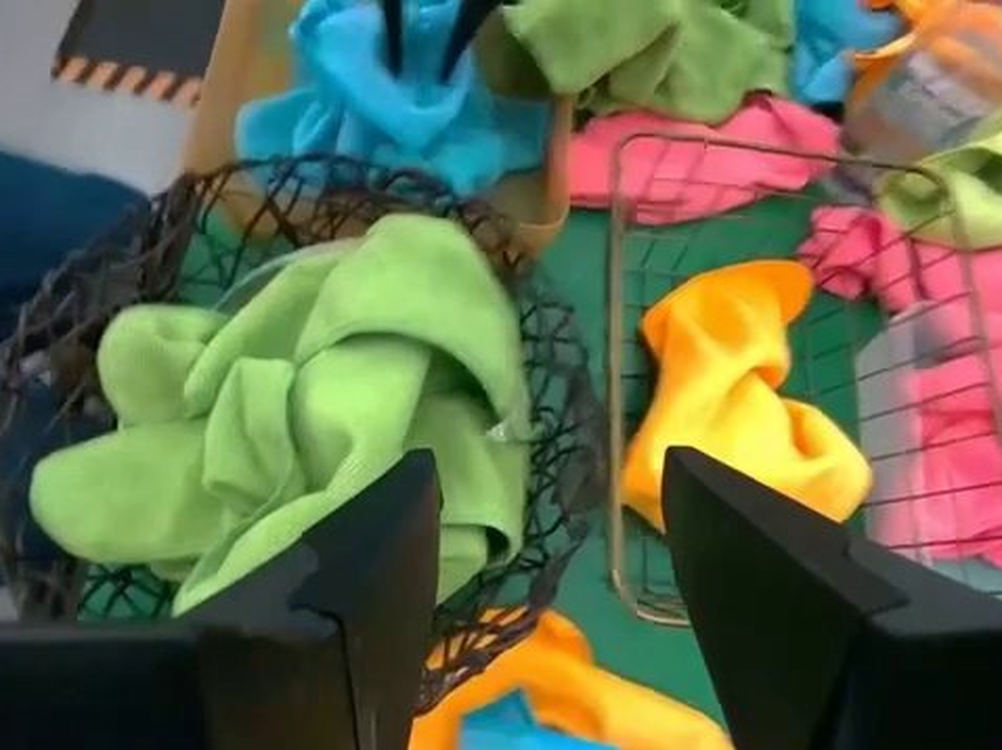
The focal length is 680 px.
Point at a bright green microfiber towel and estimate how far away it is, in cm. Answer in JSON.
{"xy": [279, 396], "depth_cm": 31.5}
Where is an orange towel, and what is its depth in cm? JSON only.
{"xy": [711, 332], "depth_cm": 46.5}
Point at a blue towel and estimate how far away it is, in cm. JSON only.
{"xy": [409, 122], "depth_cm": 42.3}
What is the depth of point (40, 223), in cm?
59.1
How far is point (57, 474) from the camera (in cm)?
32.3
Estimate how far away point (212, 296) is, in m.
0.441
